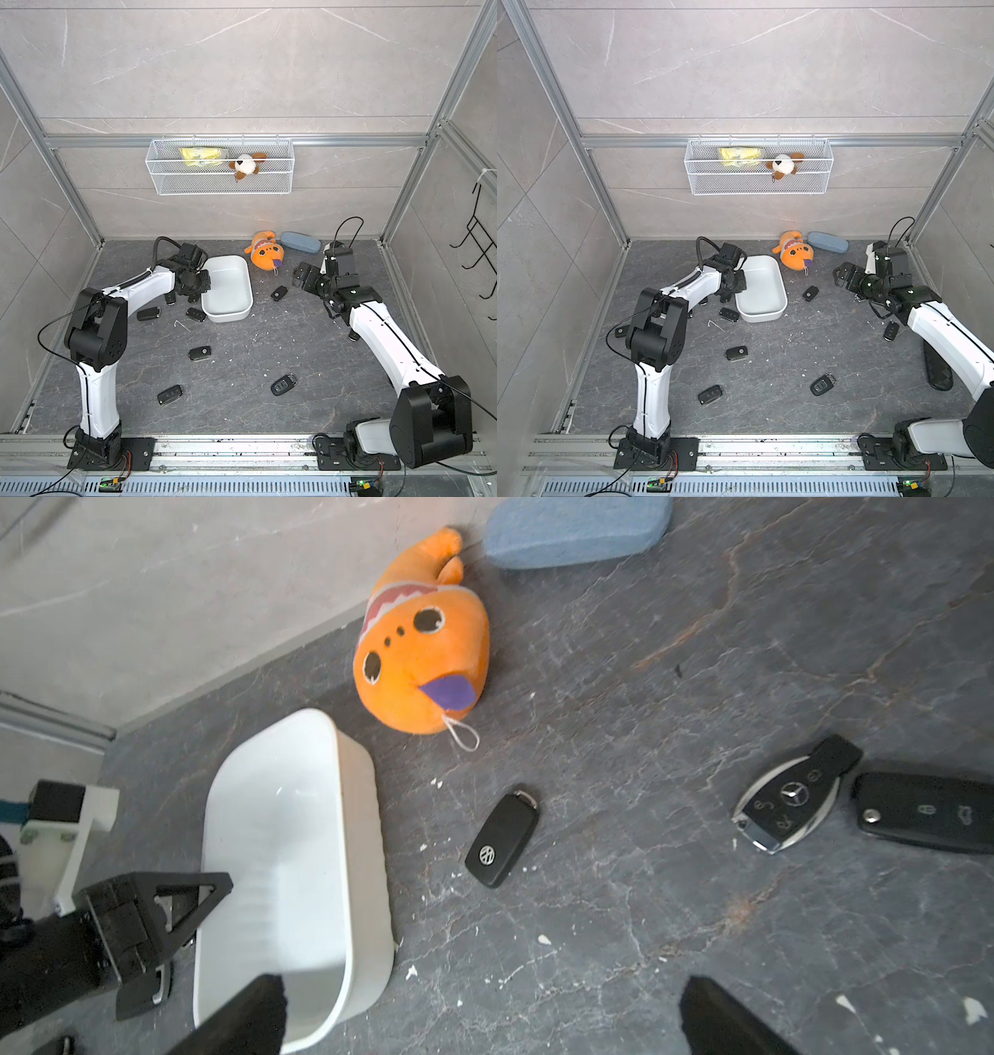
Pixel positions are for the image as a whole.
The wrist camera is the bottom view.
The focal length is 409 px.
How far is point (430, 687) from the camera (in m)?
0.286
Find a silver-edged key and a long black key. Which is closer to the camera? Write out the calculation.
Silver-edged key: at (789, 803), depth ≈ 22.9 cm
Long black key: at (943, 812), depth ≈ 20.1 cm
Depths: 20.1 < 22.9
Answer: long black key
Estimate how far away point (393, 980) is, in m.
0.321
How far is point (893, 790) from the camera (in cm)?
21.1
